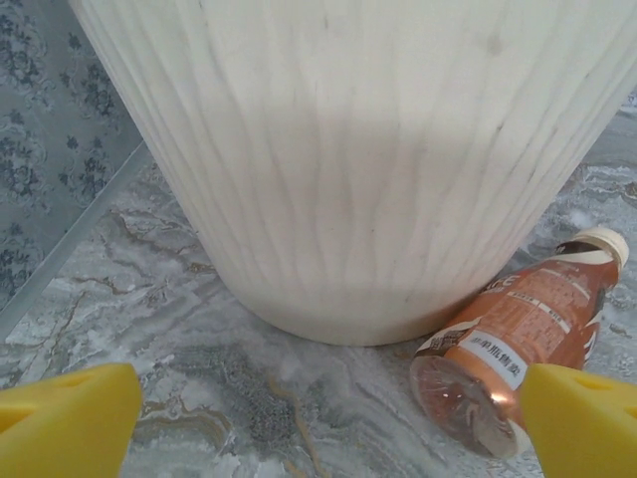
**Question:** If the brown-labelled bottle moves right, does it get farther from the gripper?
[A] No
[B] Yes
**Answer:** [B]

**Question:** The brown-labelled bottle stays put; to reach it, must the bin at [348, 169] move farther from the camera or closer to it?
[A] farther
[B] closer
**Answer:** [A]

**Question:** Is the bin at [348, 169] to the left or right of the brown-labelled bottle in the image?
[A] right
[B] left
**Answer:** [B]

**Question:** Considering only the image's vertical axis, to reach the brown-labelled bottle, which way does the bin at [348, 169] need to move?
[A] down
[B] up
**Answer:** [A]

